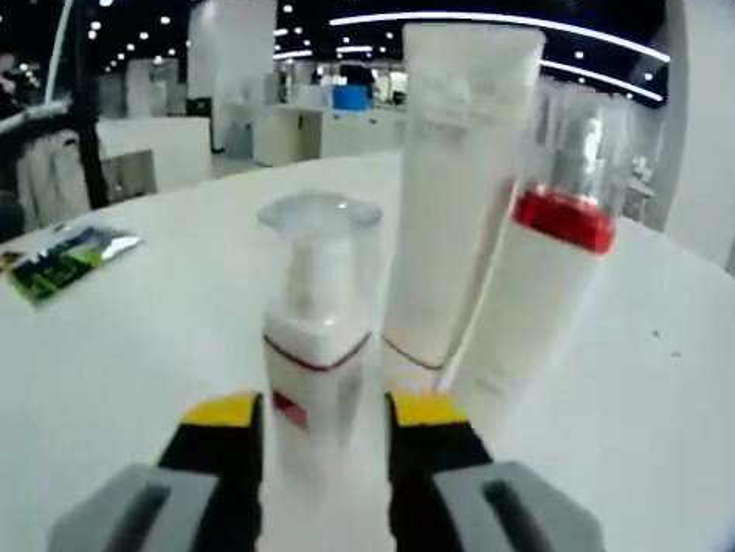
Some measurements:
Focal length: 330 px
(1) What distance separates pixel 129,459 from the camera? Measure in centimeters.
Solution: 10.9 centimetres
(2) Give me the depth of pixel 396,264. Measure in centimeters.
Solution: 15.2 centimetres
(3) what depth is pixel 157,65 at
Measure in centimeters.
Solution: 345.3 centimetres
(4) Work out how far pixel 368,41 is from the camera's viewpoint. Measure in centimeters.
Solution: 449.6 centimetres
